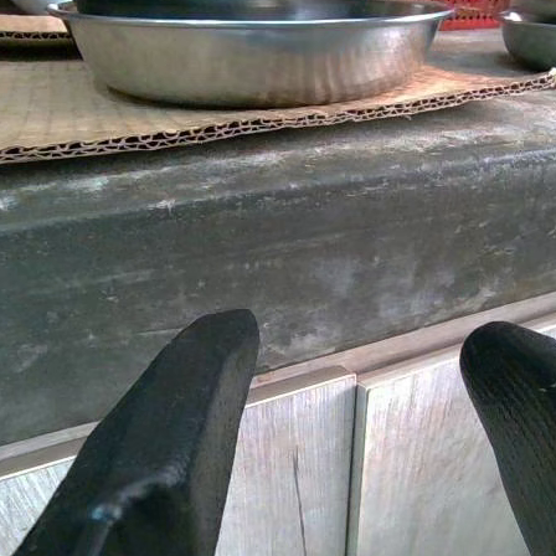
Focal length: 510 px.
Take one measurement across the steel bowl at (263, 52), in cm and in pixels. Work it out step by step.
Actual size ≈ 14.4 cm
Opposite edges: (84, 58), (428, 47)
Size in the image = √((428 − 84)² + (58 − 47)²) = 344 px
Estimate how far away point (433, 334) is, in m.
0.224
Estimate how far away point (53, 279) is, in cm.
14.1
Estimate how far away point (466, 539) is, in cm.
35.9
